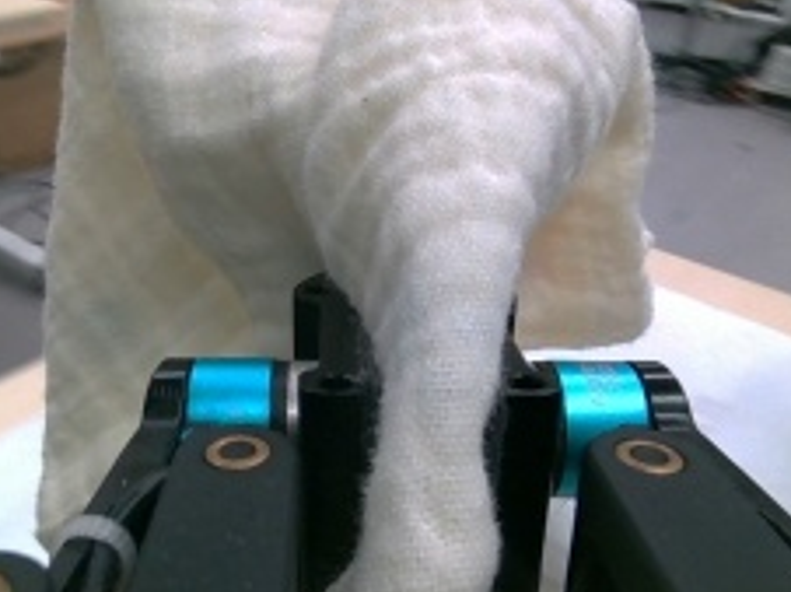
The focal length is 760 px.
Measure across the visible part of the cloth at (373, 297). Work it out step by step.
True span ≈ 10.6 cm
Opposite edges: (45, 288), (647, 305)
Span in pixels = √((647 − 45)² + (305 − 288)²) = 602 px
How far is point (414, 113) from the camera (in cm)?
8.3
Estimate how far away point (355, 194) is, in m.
0.085
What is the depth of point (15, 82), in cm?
223.4
